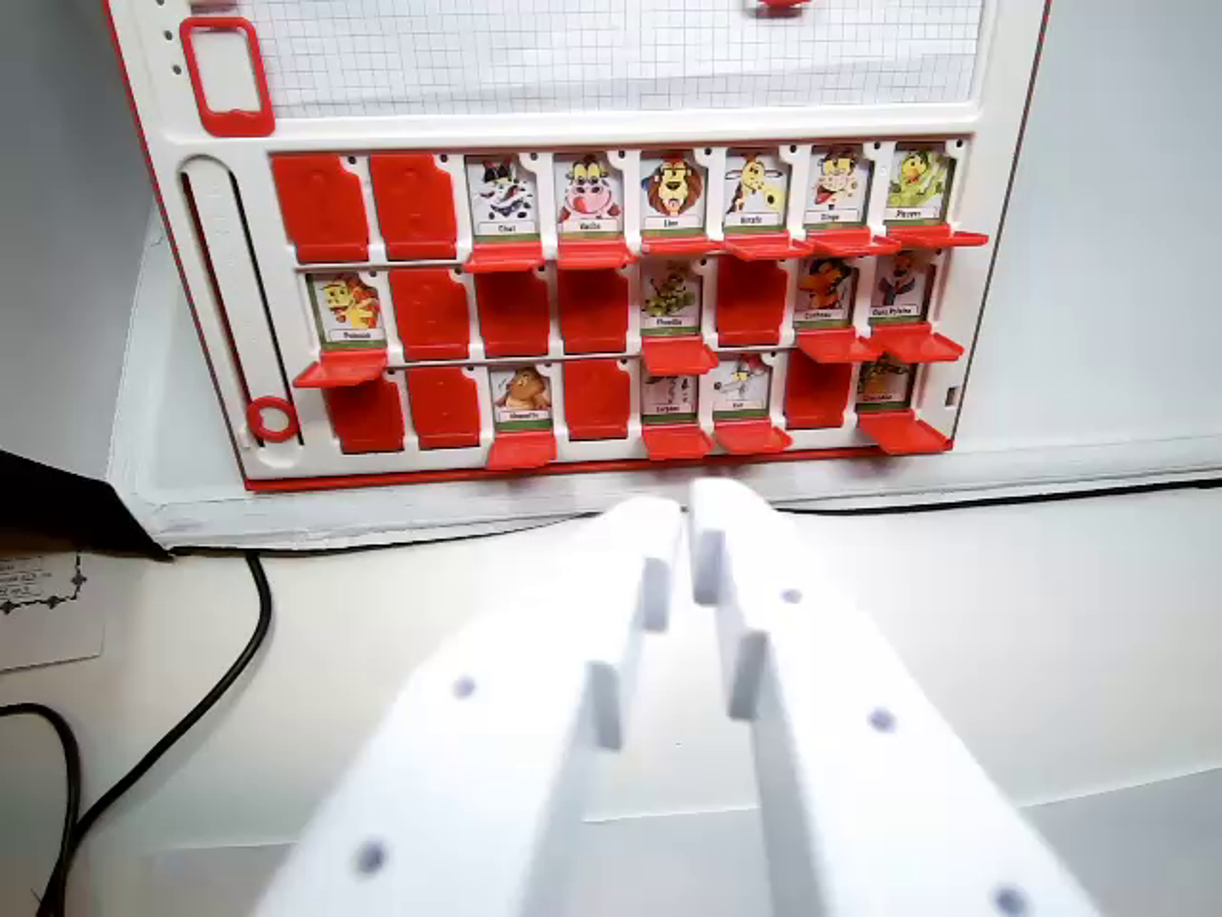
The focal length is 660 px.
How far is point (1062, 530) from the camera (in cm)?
31.4
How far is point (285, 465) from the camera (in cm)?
28.3
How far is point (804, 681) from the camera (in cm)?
6.3
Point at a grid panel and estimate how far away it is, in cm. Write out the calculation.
Pixel: (611, 48)
Edges: (264, 59), (974, 59)
Size in the image = 974 − 264 = 710 px
Physical size ≈ 24.5 cm
Distance = focal length × physical size ÷ size in the image = 660 × 24.5 ÷ 710 = 22.8 cm
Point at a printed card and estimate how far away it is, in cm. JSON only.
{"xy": [39, 602], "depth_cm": 27.7}
